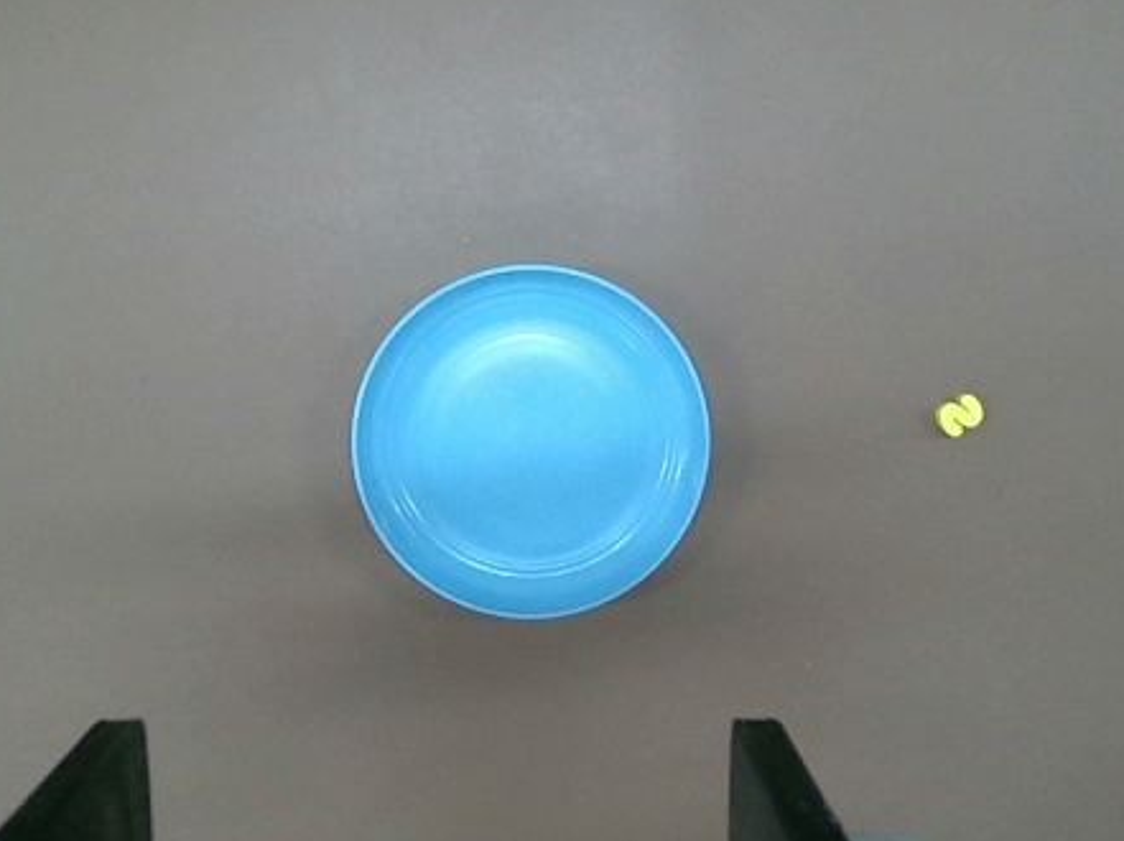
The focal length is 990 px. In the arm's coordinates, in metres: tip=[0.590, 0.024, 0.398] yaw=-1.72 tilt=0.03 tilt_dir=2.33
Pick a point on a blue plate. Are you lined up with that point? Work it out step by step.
Blue plate: at (533, 434)
Where the gripper would land: (499, 400)
Error right in the picture ≈ 0.019 m
Error up in the picture ≈ -0.019 m
Picture right, in the arm's axes = (cos(yaw), sin(yaw)) = (cos(-1.72), sin(-1.72)) = (-0.149, -0.989)
Picture up, in the arm's axes = (-sin(yaw), cos(yaw)) = (0.989, -0.149)
Move = error right × picture right + error up × picture up = 0.019 × (-0.149, -0.989) + (-0.019) × (0.989, -0.149) = (-0.022, -0.016) m
Target = tip + move = (0.590, 0.024) + (-0.022, -0.016) = (0.568, 0.008) m
Distance to move = √((-0.022)² + (-0.016)²) = 0.027 m
Lined up (within 0.02 m)? 0.027 ≥ 0.02, so no
